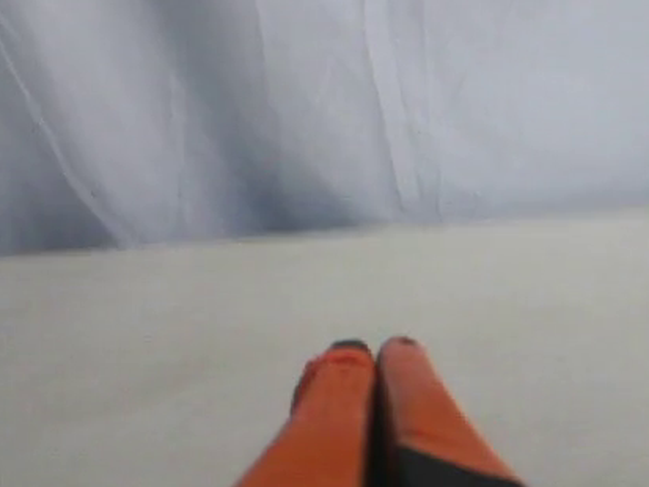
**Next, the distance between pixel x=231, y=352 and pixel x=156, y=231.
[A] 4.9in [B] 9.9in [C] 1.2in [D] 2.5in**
[B] 9.9in

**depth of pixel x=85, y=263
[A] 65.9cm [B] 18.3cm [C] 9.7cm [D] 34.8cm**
[A] 65.9cm

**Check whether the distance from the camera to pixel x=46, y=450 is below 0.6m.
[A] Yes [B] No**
[A] Yes

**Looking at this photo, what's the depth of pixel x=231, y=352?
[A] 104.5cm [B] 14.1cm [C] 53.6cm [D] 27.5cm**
[C] 53.6cm

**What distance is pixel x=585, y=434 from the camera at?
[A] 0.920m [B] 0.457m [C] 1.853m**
[B] 0.457m

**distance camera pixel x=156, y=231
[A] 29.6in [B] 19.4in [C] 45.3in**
[A] 29.6in

